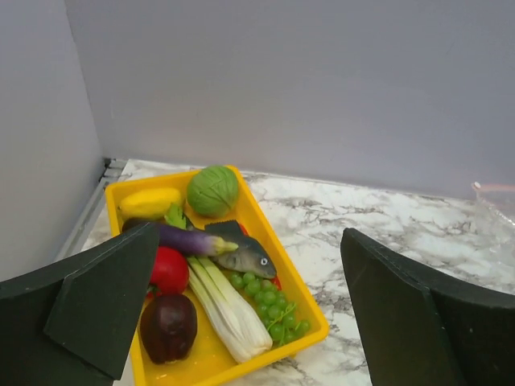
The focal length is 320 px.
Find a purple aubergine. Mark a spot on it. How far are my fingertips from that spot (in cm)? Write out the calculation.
Where the fingertips would meet: pixel (246, 236), depth ≈ 14.9 cm
Purple aubergine: pixel (189, 239), depth ≈ 47.8 cm
Ahead = object depth − fingertip depth = 47.8 − 14.9 = 32.9 cm
Right of the fingertips ≈ -10.0 cm
Down from the fingertips ≈ 4.6 cm
Total distance = √(ahead² + right² + down²) = √(32.9² + (-10.0)² + 4.6²) = 34.7 cm
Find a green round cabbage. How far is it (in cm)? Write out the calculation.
Pixel: (213, 190)
Edge pixels: (187, 192), (238, 192)
Size in the image = 238 − 187 = 51 px
Real size ≈ 9.1 cm
Distance from the camera = focal length × real size ÷ size in the image = 320 × 9.1 ÷ 51 = 57.1 cm
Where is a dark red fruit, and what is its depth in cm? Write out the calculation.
Pixel: (167, 326)
Edge pixels: (166, 294), (171, 361)
Size in the image = √((171 − 166)² + (361 − 294)²) = 67 px
Real size ≈ 8.0 cm
Distance from the camera = focal length × real size ÷ size in the image = 320 × 8.0 ÷ 67 = 38.2 cm
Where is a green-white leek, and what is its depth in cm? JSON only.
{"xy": [229, 310], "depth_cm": 44.0}
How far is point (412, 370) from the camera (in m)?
0.080
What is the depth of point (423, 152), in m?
0.700
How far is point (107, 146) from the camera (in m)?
0.699
